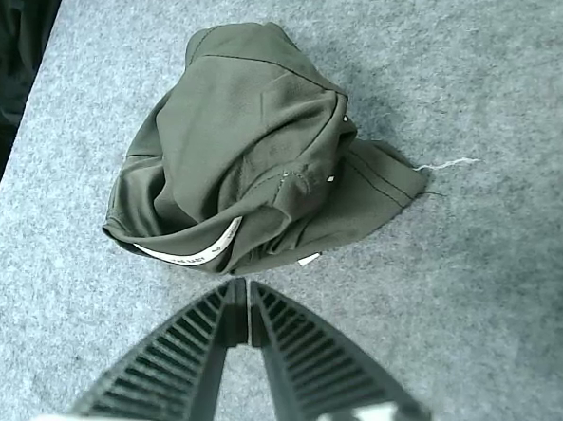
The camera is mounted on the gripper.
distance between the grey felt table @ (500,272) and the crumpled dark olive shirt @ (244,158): 13.6 centimeters
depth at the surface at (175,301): 28.8 centimeters
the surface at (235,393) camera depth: 25.5 centimeters
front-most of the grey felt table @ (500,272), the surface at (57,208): The grey felt table @ (500,272)
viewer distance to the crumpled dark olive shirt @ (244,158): 20.2 centimeters
